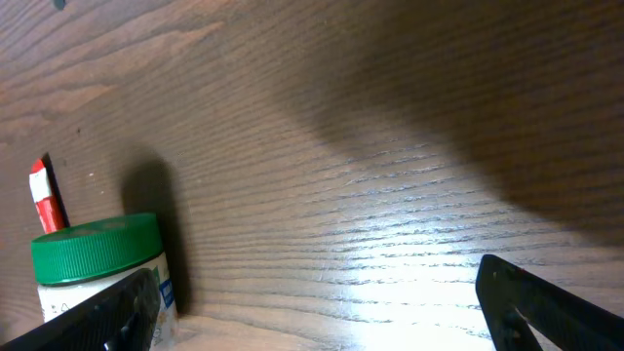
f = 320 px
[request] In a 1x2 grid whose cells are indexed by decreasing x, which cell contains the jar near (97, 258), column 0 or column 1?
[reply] column 1
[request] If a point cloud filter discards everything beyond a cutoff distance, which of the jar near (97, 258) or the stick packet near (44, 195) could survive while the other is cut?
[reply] the jar
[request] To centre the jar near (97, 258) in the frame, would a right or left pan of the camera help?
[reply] left
